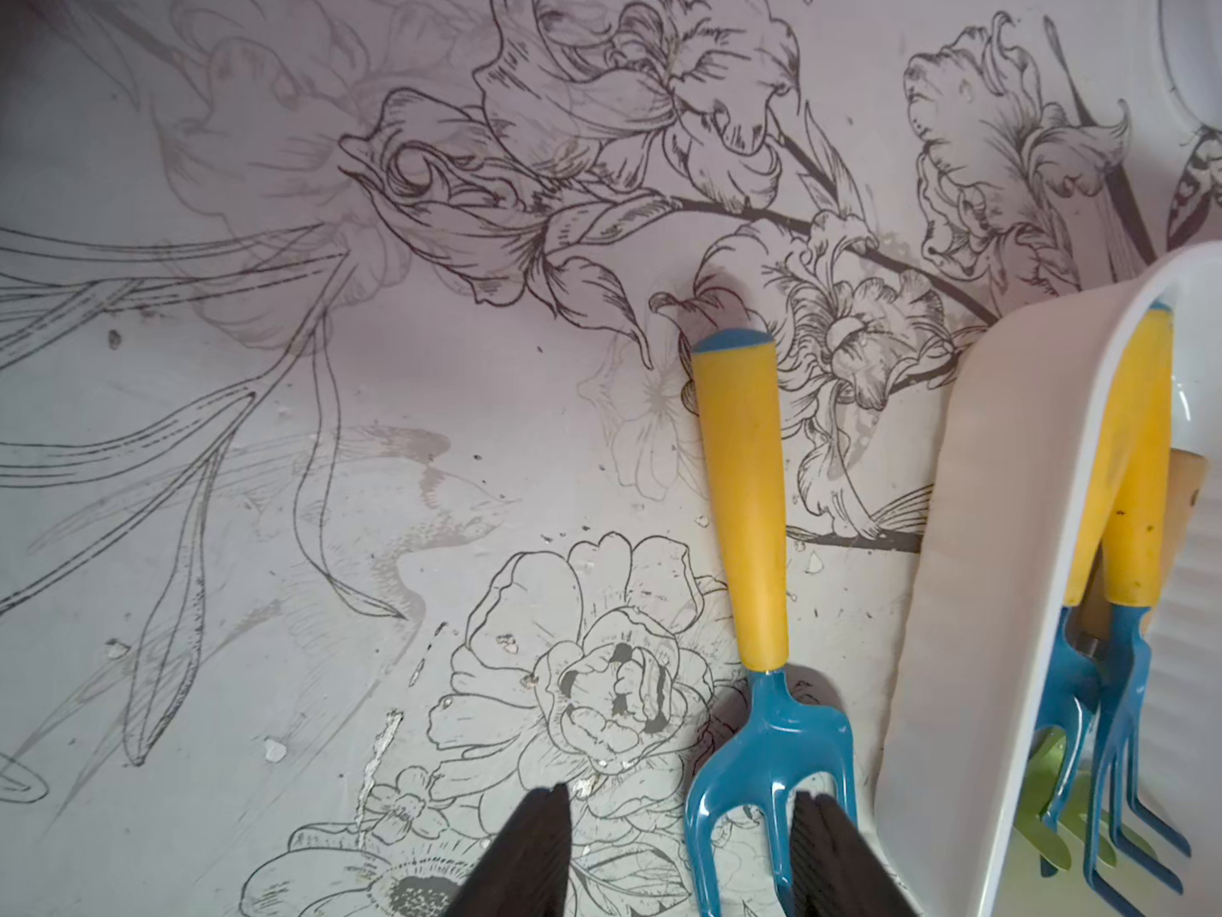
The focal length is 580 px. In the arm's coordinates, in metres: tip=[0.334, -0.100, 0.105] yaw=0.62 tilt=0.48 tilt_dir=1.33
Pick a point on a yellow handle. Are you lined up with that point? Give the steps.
Yellow handle: at (737, 380)
Spot straight below the gripper: (573, 618)
Error right in the picture ≈ 0.045 m
Error up in the picture ≈ 0.070 m
Picture right, in the arm's axes = (cos(yaw), sin(yaw)) = (cos(0.62), sin(0.62)) = (0.814, 0.581)
Picture up, in the arm's axes = (-sin(yaw), cos(yaw)) = (-0.581, 0.814)
Move = error right × picture right + error up × picture up = 0.045 × (0.814, 0.581) + 0.070 × (-0.581, 0.814) = (-0.004, 0.083) m
New position = tip + move = (0.334, -0.100) + (-0.004, 0.083) = (0.330, -0.017) m
Distance to move = √((-0.004)² + 0.083²) = 0.083 m
Lined up (within 0.02 m)? 0.083 ≥ 0.02, so no
